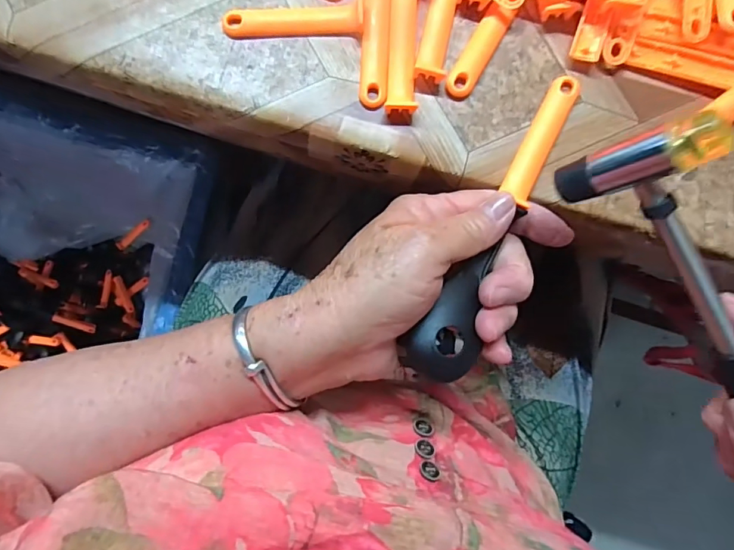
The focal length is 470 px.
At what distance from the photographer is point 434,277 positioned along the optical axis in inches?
8.44

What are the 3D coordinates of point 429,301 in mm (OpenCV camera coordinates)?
(28, 12, 220)

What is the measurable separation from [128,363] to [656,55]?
12.23 inches

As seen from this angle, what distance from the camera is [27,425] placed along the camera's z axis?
0.702 feet

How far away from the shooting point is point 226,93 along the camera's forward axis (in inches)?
9.71

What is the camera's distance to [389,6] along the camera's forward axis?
24.9cm

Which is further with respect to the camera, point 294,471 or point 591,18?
point 591,18

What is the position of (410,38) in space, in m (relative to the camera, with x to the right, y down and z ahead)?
(0.023, -0.127, 0.251)

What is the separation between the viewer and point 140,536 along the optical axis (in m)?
0.161

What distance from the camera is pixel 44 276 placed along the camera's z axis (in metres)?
0.857

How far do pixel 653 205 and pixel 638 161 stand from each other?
22mm

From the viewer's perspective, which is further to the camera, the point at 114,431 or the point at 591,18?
the point at 591,18

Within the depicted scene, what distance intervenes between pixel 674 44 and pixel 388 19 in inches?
5.84

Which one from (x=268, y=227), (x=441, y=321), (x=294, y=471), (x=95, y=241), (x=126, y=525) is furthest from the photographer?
(x=95, y=241)

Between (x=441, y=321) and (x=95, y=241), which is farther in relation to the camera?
(x=95, y=241)

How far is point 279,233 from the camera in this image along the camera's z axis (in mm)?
391

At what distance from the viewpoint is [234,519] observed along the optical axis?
6.71 inches

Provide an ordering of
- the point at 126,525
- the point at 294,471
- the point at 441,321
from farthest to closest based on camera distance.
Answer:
the point at 441,321
the point at 294,471
the point at 126,525

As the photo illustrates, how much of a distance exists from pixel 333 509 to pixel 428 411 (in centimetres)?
12.2

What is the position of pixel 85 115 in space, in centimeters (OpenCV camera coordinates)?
(-31.8, -18.1, 49.9)

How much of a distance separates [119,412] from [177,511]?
0.069 meters

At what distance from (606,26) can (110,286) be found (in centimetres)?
90.7

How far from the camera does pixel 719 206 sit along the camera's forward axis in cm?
26.0
